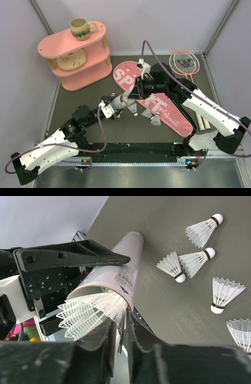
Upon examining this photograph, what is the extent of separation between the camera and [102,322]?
106 mm

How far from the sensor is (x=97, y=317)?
0.153m

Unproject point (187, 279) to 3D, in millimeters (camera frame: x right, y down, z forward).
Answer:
(165, -30, 408)

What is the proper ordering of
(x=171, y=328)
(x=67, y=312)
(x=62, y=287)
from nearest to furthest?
(x=67, y=312), (x=62, y=287), (x=171, y=328)

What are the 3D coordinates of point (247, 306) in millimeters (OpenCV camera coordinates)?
(264, 32, 329)

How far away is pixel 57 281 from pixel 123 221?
1.407ft

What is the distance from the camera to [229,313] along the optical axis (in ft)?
1.141

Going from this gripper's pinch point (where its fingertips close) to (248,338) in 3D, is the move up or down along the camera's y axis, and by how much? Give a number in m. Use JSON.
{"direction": "down", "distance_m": 0.070}

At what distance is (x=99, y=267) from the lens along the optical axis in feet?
0.617

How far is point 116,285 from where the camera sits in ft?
0.489

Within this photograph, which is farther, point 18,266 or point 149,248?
point 149,248

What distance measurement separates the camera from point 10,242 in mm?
586

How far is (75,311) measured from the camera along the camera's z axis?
5.80 inches

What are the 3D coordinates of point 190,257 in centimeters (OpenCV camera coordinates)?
(15.5, -8.1, 36.2)

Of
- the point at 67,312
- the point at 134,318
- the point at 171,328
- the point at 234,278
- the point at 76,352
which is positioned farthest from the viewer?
the point at 171,328

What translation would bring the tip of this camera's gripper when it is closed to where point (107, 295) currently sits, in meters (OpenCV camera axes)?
(-0.014, -0.016, 0.003)

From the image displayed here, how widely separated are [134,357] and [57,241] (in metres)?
0.750

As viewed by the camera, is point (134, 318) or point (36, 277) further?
point (36, 277)

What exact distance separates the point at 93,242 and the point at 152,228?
31.4cm

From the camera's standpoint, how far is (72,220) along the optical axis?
2.174ft

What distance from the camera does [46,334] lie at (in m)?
0.196

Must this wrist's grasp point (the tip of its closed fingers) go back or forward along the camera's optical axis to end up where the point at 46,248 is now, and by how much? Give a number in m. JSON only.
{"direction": "forward", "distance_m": 0.031}

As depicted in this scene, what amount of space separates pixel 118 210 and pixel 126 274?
47.7 centimetres

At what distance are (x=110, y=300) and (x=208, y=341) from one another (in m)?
0.331

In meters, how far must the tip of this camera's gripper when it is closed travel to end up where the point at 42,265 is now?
0.104

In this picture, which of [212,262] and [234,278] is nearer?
[234,278]

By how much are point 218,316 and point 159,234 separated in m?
0.278
